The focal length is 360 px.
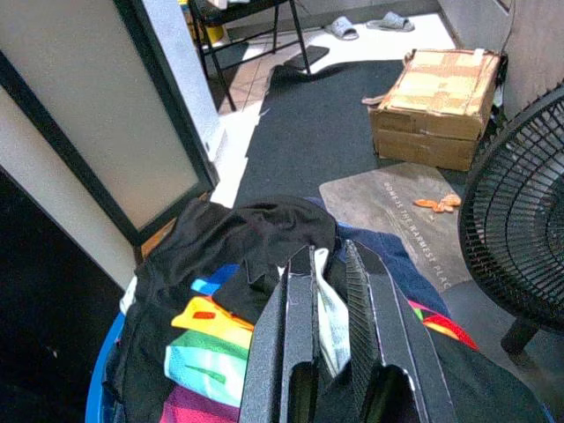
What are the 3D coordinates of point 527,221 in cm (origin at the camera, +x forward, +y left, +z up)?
(41.0, -27.6, -0.9)

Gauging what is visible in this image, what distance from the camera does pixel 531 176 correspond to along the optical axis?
0.384m

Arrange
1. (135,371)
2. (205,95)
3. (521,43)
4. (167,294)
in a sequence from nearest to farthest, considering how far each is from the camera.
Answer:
(135,371), (167,294), (521,43), (205,95)

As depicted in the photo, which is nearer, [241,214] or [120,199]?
[241,214]

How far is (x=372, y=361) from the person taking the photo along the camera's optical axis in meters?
0.071

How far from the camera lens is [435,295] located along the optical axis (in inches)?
12.63

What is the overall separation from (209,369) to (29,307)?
0.641 feet

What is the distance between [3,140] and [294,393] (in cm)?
77.9

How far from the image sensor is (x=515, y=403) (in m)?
0.215

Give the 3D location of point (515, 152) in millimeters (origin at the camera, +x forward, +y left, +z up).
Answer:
(376, -241, 65)

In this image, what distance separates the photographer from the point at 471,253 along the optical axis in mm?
444

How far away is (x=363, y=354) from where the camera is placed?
0.079 m

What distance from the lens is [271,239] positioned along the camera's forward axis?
34.7 cm

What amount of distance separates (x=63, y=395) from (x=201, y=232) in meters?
0.203

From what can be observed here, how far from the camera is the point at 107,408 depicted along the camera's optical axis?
311 millimetres

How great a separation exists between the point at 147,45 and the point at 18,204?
0.724m

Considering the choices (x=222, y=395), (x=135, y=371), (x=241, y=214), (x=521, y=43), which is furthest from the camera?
(x=521, y=43)

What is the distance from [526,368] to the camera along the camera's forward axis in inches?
28.21

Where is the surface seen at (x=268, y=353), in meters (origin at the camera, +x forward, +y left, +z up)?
(0.072, 0.004, -0.028)

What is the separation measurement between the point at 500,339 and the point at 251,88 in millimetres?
1351

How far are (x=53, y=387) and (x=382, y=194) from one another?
924 mm

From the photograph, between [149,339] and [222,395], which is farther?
[149,339]

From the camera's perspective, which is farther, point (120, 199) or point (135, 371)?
point (120, 199)
